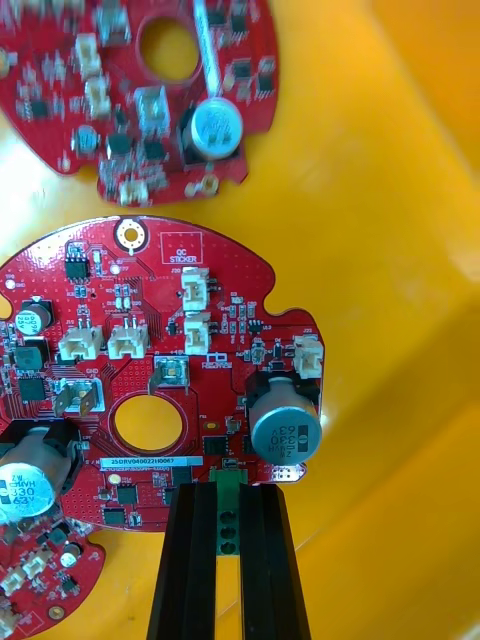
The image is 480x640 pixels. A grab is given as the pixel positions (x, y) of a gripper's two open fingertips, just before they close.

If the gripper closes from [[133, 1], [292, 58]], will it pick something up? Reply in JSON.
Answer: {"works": false, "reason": "misses"}

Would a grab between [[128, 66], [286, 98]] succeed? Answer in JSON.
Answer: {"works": false, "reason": "slips"}

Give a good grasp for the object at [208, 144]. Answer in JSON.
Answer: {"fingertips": [[175, 74], [234, 188]]}

